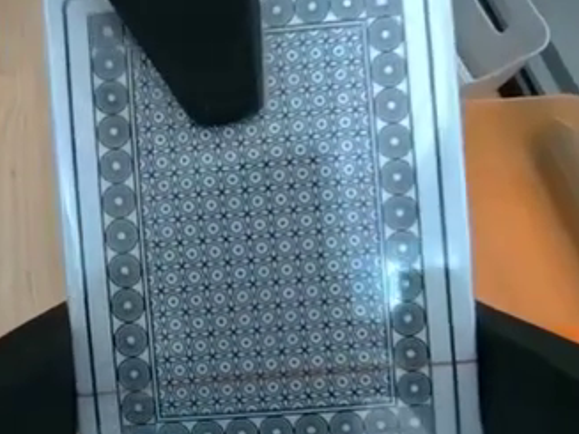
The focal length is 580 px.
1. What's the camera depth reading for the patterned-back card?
9.6 cm.
